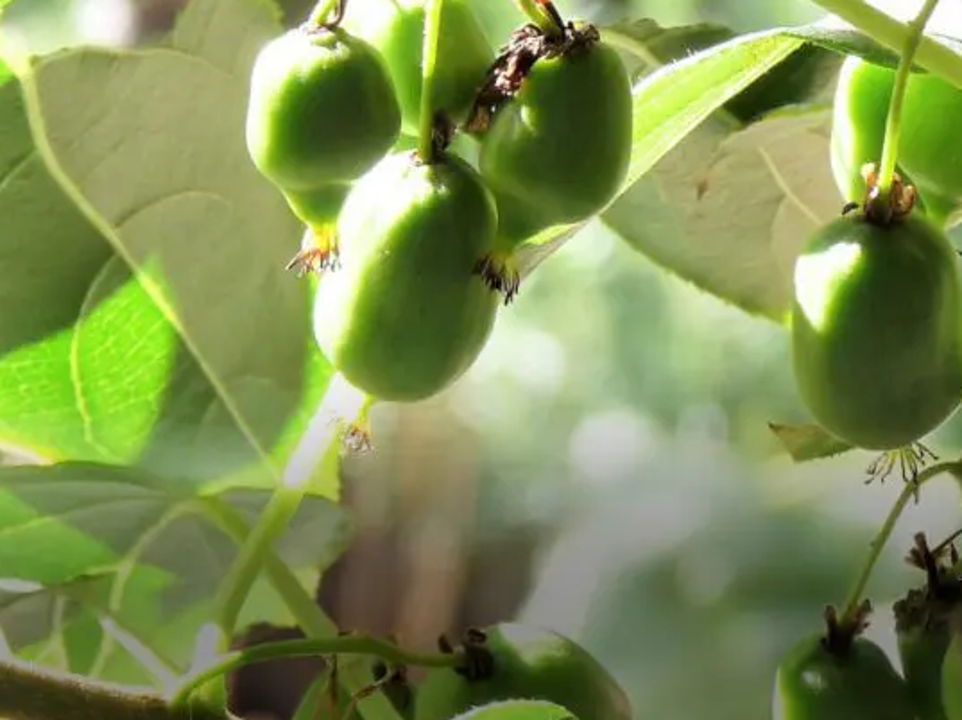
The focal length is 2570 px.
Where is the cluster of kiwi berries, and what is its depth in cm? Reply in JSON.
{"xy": [432, 188], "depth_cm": 28.2}
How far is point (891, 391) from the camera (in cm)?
27.0
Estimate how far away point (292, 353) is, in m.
0.375
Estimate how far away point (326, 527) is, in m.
0.392
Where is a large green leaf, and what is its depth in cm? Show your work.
Pixel: (735, 206)
Endpoints: (647, 255), (826, 153)
Span in pixels = √((826 − 647)² + (255 − 153)²) = 206 px
Physical span ≈ 3.1 cm
Distance = focal length × physical span ÷ span in pixels = 2570 × 3.1 ÷ 206 = 38.7 cm
